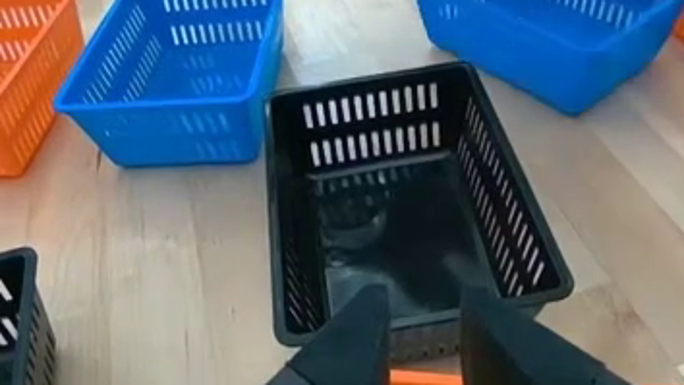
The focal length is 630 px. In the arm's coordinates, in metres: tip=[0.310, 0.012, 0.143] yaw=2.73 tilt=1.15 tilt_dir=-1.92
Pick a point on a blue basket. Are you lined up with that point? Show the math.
Blue basket: at (172, 80)
Where the gripper would land if lowered straight down: below the image
Error right in the image ≈ -0.167 m
Error up in the image ≈ 0.321 m
Image right, in the arm's axes = (cos(yaw), sin(yaw)) = (cos(2.73), sin(2.73)) = (-0.916, 0.400)
Image up, in the arm's axes = (-sin(yaw), cos(yaw)) = (-0.400, -0.916)
Move = error right × image right + error up × image up = -0.167 × (-0.916, 0.400) + 0.321 × (-0.400, -0.916) = (0.025, -0.361) m
New position = tip + move = (0.310, 0.012) + (0.025, -0.361) = (0.335, -0.349) m
Distance to move = √(0.025² + (-0.361)²) = 0.362 m
Lined up (within 0.02 m)? 0.362 ≥ 0.02, so no
